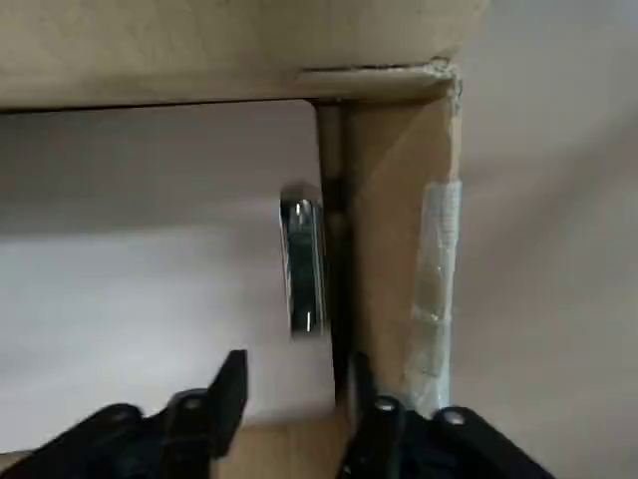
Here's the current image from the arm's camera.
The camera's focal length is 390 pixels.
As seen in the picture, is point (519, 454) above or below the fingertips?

below

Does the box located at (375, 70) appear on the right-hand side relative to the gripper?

yes

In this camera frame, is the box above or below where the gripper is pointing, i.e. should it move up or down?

up

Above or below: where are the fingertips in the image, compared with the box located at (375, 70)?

below

